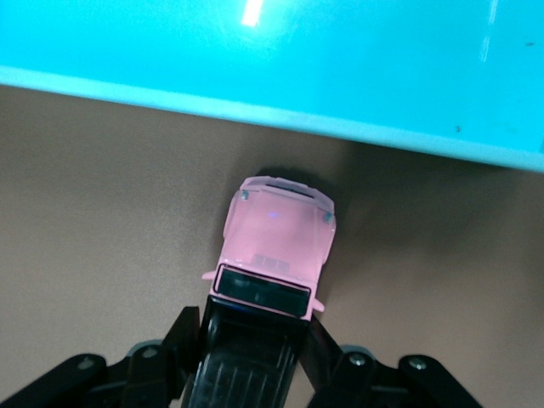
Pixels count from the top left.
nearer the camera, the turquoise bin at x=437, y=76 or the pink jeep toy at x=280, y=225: The pink jeep toy.
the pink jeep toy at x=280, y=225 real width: 0.047 m.
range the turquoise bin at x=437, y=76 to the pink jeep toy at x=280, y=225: 0.113 m.
